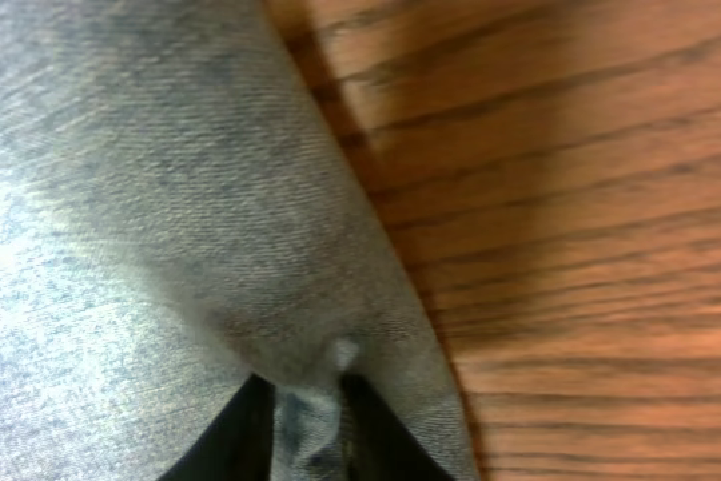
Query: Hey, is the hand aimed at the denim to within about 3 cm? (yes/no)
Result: No.
